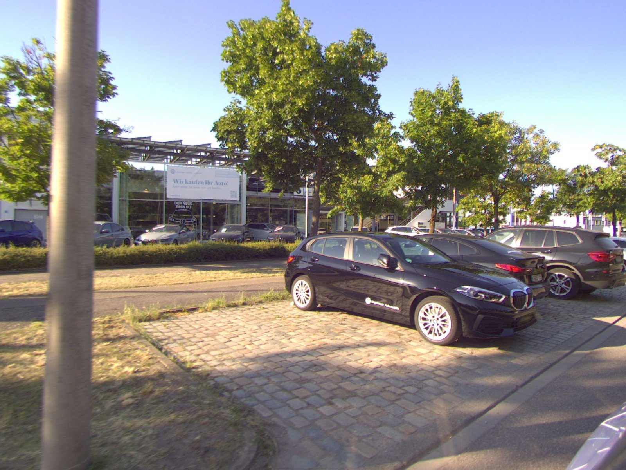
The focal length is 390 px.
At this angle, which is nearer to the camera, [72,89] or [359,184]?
[72,89]

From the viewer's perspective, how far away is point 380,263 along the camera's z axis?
236 inches

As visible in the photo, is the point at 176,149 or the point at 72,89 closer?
the point at 72,89

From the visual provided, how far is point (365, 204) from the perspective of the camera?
21.6m

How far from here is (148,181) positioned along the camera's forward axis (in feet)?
104

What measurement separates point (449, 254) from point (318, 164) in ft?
23.7

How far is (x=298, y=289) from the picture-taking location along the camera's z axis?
23.9 feet

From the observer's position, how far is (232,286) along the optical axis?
29.5 feet

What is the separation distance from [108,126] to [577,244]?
32.7 feet

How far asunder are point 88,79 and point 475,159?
1597 centimetres

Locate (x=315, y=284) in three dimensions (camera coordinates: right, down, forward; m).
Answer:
(0.03, 0.87, 7.01)

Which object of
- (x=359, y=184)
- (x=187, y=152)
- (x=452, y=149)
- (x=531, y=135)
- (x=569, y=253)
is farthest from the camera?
(x=187, y=152)

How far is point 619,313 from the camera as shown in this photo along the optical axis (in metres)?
7.43

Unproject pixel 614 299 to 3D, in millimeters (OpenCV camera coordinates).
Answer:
(6768, 1397, 8947)

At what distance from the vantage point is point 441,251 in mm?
6814

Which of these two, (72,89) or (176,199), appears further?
(176,199)

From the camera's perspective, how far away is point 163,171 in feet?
95.1

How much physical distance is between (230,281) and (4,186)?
301 inches

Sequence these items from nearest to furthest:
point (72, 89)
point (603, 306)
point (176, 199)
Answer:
point (72, 89) → point (603, 306) → point (176, 199)

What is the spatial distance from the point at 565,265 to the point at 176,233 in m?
15.9

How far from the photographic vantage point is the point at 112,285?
27.6 ft

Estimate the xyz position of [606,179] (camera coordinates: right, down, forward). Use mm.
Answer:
(16898, -3081, 22845)

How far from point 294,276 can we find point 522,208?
28.0 meters
